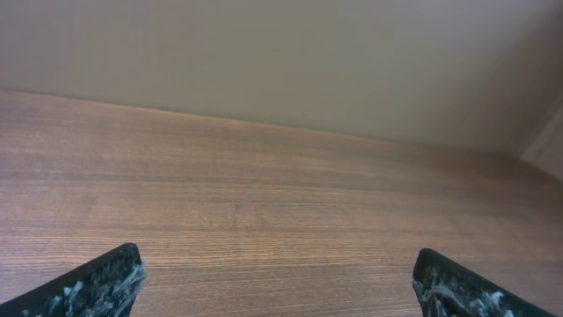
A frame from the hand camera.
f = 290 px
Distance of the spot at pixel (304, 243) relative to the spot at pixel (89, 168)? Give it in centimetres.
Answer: Around 29.7 centimetres
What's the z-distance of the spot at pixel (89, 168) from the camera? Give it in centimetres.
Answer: Around 37.3 centimetres
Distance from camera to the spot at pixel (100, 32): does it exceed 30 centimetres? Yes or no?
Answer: Yes
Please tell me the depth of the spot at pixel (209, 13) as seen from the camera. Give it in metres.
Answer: Around 0.515 metres
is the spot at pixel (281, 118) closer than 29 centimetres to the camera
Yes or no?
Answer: No
